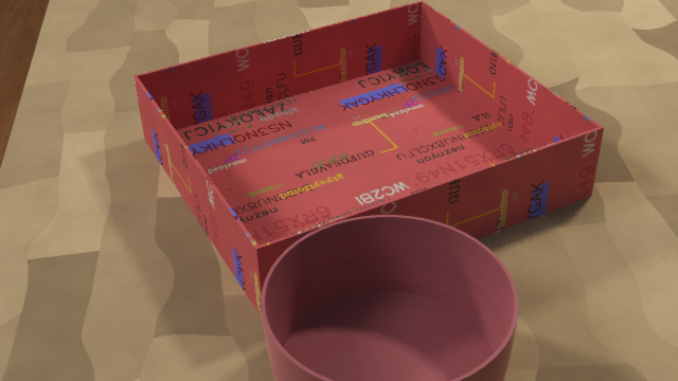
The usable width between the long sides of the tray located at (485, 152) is 0.20 metres.
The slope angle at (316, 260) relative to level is 87°.
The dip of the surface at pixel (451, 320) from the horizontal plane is 0°.
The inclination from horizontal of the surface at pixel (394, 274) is 84°.
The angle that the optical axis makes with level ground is 37°.
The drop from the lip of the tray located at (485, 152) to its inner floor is 0.05 metres.
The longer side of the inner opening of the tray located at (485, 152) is 0.23 metres.
